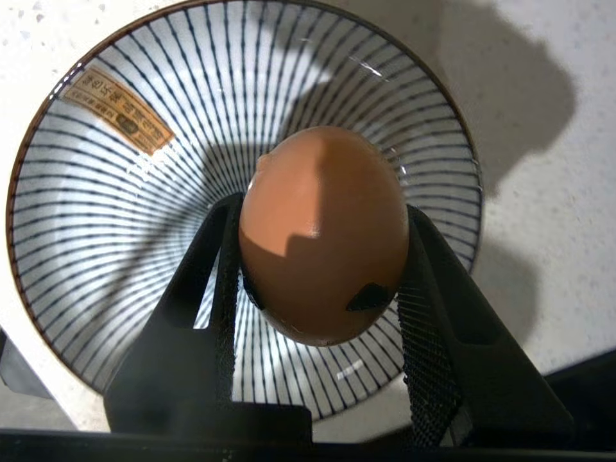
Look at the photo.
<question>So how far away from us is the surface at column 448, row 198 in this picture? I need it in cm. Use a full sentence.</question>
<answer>In camera coordinates, the surface at column 448, row 198 has a depth of 17.7 cm.</answer>
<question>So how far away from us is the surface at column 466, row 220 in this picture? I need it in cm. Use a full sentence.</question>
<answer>In camera coordinates, the surface at column 466, row 220 has a depth of 17.8 cm.</answer>
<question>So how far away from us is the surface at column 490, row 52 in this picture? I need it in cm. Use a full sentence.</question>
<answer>In camera coordinates, the surface at column 490, row 52 has a depth of 18.2 cm.</answer>
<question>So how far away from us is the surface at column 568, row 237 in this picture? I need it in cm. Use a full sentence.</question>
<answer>In camera coordinates, the surface at column 568, row 237 has a depth of 22.8 cm.</answer>
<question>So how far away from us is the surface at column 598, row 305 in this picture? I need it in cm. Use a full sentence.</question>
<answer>In camera coordinates, the surface at column 598, row 305 has a depth of 25.0 cm.</answer>
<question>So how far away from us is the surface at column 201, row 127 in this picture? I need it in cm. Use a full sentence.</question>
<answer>In camera coordinates, the surface at column 201, row 127 has a depth of 15.7 cm.</answer>
